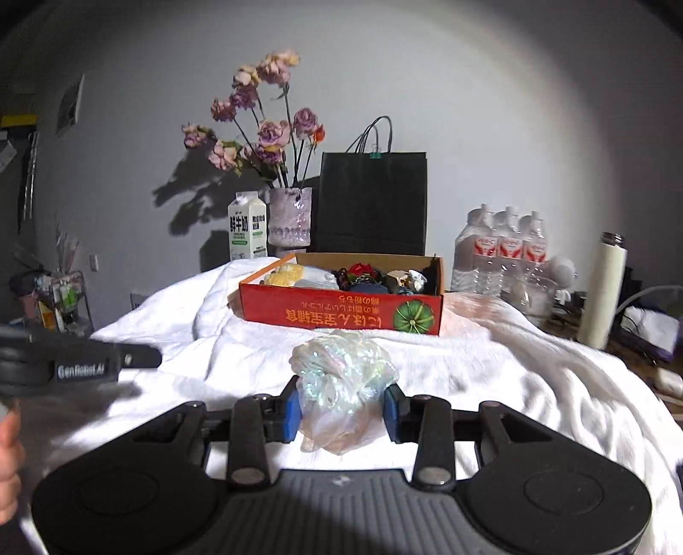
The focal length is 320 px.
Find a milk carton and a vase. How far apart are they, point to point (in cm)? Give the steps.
Milk carton: pixel (246, 226), depth: about 72.8 cm
Vase: pixel (290, 218), depth: about 74.1 cm
Difference across the image: about 10.7 cm
Depth difference = 74.1 - 72.8 = 1.3 cm
Distance = sqrt(difference across the image^2 + depth difference^2) = sqrt(10.7^2 + 1.3^2) = 10.8 cm
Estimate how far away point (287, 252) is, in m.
0.781
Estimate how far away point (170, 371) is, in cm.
34.1
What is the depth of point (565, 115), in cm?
53.4
